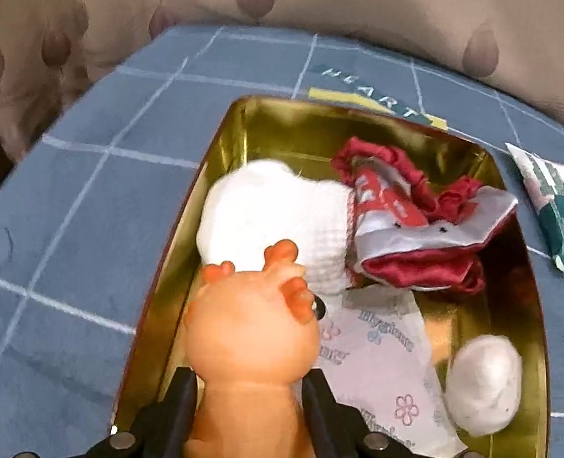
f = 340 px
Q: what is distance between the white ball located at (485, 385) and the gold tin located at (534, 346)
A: 3.4 centimeters
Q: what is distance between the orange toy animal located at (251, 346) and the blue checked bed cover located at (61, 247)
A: 16.2 centimeters
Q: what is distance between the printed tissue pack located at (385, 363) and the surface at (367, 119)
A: 14.8 centimeters
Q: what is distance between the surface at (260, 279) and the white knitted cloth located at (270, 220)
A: 5.9 centimeters
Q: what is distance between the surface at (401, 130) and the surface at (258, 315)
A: 16.6 centimeters
